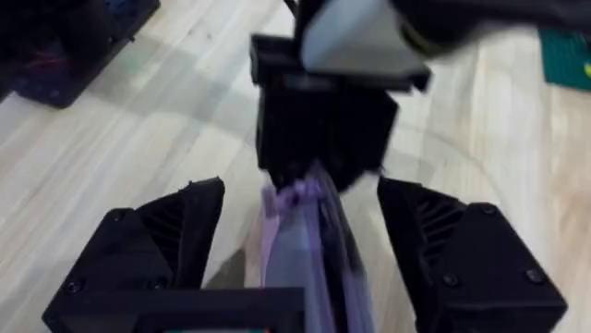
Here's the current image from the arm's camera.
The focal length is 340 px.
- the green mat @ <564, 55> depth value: 17 inches
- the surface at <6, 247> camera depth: 12 inches
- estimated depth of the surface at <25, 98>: 15 inches
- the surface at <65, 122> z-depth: 14 inches
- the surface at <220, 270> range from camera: 12 inches
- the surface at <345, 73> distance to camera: 7 inches
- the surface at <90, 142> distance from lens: 14 inches
